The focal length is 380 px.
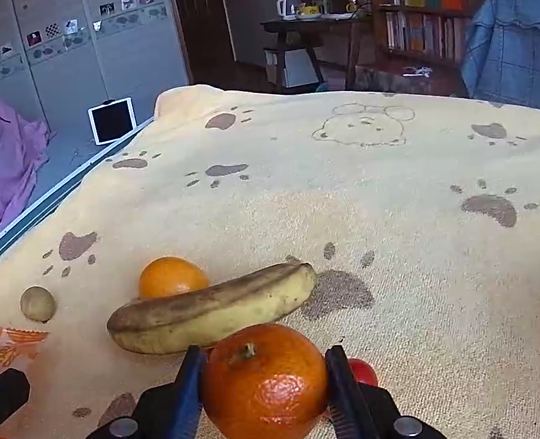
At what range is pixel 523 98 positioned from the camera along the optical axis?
40.47 inches

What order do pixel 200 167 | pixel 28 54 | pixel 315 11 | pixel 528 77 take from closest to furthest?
pixel 200 167 < pixel 528 77 < pixel 315 11 < pixel 28 54

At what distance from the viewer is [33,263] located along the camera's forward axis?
297 millimetres

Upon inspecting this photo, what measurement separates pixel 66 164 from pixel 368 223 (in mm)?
1686

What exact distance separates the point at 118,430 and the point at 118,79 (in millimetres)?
3823

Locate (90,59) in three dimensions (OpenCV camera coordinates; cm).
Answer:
(-170.2, -159.3, 311.4)

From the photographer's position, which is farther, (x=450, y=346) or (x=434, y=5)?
(x=434, y=5)

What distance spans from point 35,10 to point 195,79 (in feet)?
6.452

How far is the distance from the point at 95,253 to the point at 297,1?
2.942 metres

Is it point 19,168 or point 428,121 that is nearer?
point 428,121

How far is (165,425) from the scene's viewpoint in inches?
2.87

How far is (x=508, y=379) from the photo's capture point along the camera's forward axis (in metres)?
0.149

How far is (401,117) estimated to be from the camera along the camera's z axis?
40.2cm

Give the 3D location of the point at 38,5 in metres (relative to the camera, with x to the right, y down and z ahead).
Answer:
(-2.150, -2.113, 2.646)

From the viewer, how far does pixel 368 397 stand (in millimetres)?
85

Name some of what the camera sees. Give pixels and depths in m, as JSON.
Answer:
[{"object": "yellow paw-print blanket", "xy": [419, 204], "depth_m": 0.269}, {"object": "tangerine", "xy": [265, 384], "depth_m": 0.091}, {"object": "banana", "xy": [212, 308], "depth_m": 0.161}]

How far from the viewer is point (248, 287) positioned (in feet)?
0.569

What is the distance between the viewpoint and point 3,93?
112.12 inches
